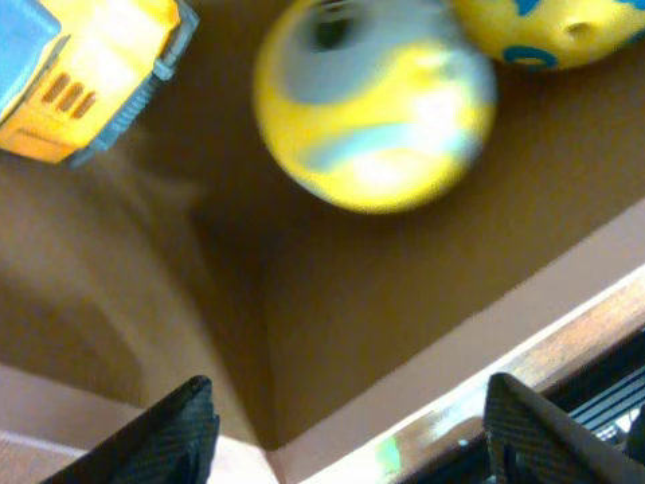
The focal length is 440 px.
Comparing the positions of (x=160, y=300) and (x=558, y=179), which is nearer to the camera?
(x=558, y=179)

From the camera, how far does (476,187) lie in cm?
12.7

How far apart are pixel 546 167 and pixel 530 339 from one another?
0.157 feet

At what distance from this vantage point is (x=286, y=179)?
0.173 m

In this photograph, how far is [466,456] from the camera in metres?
0.349

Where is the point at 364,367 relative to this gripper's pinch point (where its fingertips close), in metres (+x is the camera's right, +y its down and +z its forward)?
(0.006, 0.001, 0.024)

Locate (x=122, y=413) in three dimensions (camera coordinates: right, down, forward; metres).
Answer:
(-0.044, 0.038, 0.099)

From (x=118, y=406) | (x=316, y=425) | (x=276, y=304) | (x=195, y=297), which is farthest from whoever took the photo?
(x=276, y=304)

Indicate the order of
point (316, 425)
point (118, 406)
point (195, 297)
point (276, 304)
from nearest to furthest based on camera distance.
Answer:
1. point (118, 406)
2. point (316, 425)
3. point (195, 297)
4. point (276, 304)

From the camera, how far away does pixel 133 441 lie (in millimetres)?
68

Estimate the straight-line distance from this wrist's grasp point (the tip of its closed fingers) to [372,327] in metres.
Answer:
0.033

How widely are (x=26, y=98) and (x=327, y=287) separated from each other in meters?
0.095

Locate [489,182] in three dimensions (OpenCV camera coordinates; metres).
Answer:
(0.049, -0.017, 0.124)

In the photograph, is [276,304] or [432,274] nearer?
[432,274]

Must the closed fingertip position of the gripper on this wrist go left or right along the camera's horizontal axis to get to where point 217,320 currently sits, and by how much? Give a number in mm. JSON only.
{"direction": "left", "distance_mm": 40}

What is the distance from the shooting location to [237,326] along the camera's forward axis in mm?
148

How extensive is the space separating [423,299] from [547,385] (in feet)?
0.863

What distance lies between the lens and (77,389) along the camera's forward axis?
0.307ft

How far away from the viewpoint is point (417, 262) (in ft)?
0.418

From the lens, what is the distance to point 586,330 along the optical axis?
0.280 meters

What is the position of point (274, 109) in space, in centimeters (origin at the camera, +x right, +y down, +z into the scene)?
(-1.1, -3.2, 10.8)

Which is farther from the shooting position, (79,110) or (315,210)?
(315,210)

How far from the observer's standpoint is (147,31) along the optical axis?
103mm

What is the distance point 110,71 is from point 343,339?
0.299ft

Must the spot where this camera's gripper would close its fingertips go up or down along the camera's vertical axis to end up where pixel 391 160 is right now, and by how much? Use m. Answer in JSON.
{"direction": "up", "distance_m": 0.053}

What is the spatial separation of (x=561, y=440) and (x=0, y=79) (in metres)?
0.109
